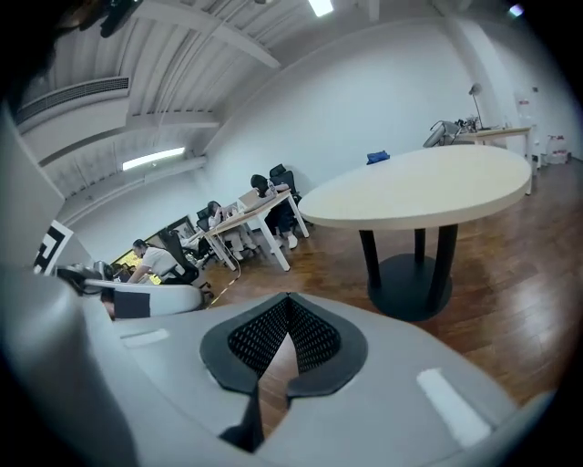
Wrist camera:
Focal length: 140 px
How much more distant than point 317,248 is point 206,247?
That's about 4.3 ft.
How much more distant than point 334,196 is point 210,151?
That's about 7.9 ft.
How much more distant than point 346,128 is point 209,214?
That's about 1.6 ft.
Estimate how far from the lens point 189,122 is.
I'd estimate 5.7 ft.
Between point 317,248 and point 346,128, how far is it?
Just about 5.7 ft.
